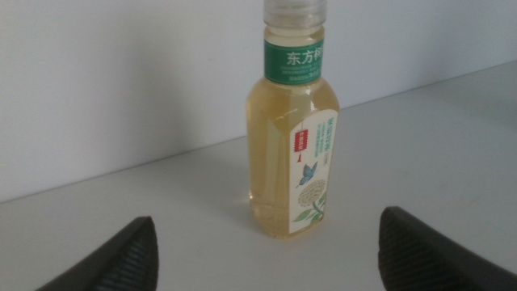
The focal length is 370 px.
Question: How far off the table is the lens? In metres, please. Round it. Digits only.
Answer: 0.27

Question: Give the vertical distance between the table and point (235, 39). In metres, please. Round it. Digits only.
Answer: 0.14

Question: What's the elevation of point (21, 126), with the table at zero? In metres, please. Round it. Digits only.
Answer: 0.09

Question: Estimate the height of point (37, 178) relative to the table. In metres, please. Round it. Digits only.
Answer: 0.02

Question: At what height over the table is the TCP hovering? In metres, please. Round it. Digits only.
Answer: 0.18

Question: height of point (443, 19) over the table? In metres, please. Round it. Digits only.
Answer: 0.11

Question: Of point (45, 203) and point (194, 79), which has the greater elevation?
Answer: point (194, 79)

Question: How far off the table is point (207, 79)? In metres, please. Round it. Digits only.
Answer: 0.09

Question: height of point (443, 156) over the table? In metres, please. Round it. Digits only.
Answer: 0.00

